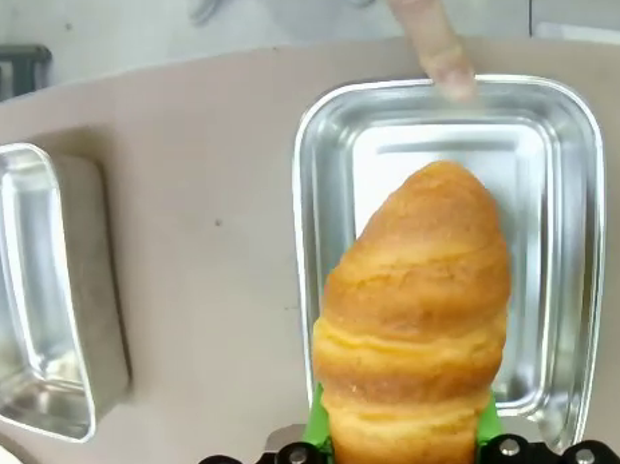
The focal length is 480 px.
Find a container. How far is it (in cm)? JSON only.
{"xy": [530, 142], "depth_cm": 23.0}
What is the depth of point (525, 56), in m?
0.222
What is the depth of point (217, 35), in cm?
111.9
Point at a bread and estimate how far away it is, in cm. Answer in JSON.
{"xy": [409, 338], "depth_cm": 10.7}
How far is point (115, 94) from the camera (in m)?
0.253
